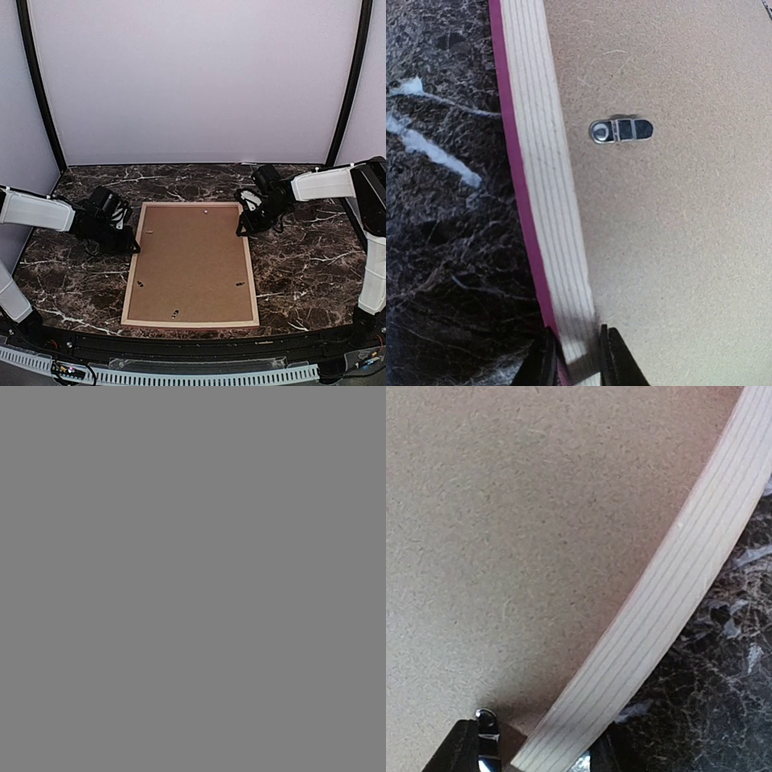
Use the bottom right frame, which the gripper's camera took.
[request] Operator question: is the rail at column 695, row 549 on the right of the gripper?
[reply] Yes
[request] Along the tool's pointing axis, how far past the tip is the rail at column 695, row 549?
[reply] About 0.010 m
